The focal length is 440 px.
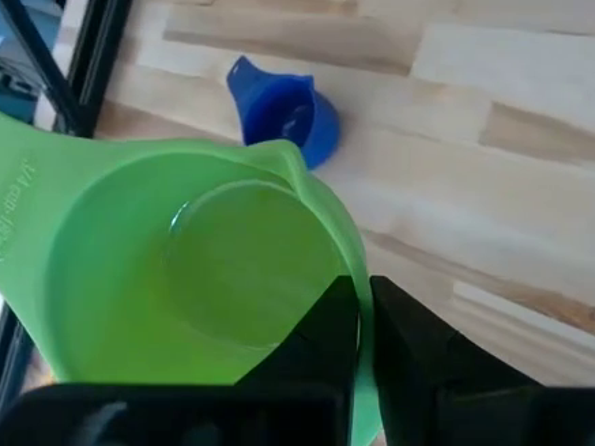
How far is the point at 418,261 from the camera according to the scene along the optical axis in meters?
0.321

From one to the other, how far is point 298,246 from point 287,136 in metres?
0.272

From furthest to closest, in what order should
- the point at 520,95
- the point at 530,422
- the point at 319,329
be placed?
1. the point at 520,95
2. the point at 319,329
3. the point at 530,422

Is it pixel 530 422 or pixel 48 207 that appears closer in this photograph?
pixel 530 422

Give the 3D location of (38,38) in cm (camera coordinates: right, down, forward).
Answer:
(-30.4, -21.8, 53.5)

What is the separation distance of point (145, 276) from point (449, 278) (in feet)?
0.747

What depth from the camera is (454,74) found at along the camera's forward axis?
31.9 centimetres

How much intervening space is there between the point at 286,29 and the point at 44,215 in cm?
35.3

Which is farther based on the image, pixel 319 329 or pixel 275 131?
pixel 275 131

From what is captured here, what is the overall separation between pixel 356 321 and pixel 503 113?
269mm

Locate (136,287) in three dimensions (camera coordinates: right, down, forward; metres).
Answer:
(-0.049, 0.020, 0.140)

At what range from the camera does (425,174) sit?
0.324 metres

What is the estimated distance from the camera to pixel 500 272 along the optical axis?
0.286m

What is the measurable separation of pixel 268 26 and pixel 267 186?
35.5cm

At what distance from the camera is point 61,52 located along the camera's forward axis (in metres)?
0.677

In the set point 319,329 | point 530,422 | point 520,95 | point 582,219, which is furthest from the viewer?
point 520,95

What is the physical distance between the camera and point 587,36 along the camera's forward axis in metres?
0.268

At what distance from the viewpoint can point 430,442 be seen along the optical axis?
59 millimetres

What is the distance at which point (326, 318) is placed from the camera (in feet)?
0.263

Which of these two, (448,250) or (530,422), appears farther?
(448,250)

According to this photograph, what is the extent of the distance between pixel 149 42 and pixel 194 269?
498mm

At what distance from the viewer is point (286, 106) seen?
37.7 centimetres

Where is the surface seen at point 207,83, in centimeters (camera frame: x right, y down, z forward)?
(-9.6, -15.1, 48.1)
